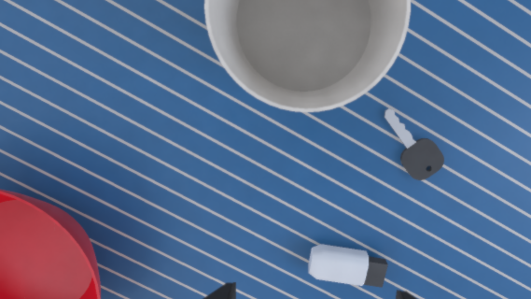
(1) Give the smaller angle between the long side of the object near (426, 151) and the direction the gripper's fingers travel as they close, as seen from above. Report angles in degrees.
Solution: 50 degrees
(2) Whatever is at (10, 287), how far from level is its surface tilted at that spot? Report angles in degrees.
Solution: 0 degrees
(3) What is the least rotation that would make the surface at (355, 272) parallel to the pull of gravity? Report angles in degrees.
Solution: 90 degrees
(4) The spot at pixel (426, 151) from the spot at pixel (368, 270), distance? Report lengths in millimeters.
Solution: 88 mm
